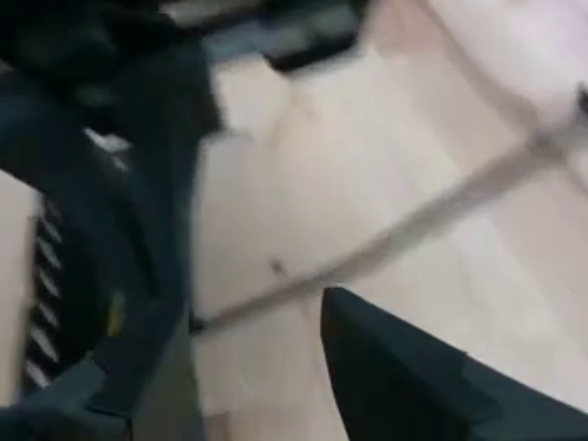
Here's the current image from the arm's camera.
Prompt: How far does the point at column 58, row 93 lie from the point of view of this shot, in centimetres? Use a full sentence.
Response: Relative to the camera, the point at column 58, row 93 sits at a depth of 15.4 cm.

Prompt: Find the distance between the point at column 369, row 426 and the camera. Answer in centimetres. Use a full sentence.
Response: From where the picture was taken, the point at column 369, row 426 is about 8.6 cm away.

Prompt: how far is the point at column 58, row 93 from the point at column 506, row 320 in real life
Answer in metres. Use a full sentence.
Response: The real-world distance between the point at column 506, row 320 and the point at column 58, row 93 is approximately 0.174 m.

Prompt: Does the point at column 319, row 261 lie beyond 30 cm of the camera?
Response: no

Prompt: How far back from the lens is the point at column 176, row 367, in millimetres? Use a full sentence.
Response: The range from the camera to the point at column 176, row 367 is 81 mm.

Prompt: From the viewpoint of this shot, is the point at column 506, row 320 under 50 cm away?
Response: yes

